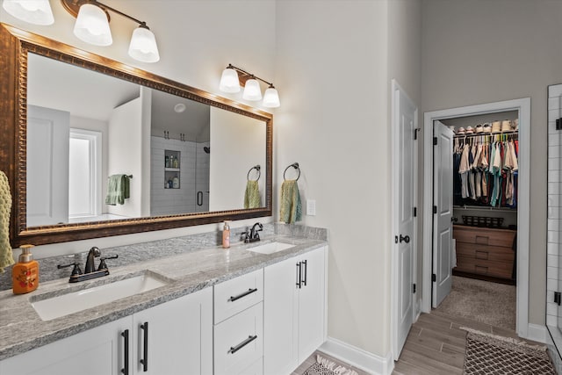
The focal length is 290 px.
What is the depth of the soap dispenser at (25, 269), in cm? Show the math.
Edges: (25, 244), (26, 293)
True size ~ 19.4 cm
Size in the image = sqrt((26 - 25)**2 + (293 - 244)**2) = 49 px
Distance = focal length * true size / size in the image = 290 * 19.4 / 49 = 114.8 cm
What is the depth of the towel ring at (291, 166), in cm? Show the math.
Edges: (295, 162), (295, 180)
True size ~ 15.8 cm
Size in the image = 180 - 162 = 18 px
Distance = focal length * true size / size in the image = 290 * 15.8 / 18 = 254.6 cm
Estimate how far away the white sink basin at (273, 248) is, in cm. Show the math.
Edges: (246, 249), (295, 245)
True size ~ 38.2 cm
Size in the image = sqrt((295 - 246)**2 + (249 - 245)**2) = 49 px
Distance = focal length * true size / size in the image = 290 * 38.2 / 49 = 226.1 cm
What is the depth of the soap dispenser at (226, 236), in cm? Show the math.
Edges: (226, 220), (225, 248)
True size ~ 19.6 cm
Size in the image = sqrt((226 - 225)**2 + (248 - 220)**2) = 28 px
Distance = focal length * true size / size in the image = 290 * 19.6 / 28 = 203.0 cm
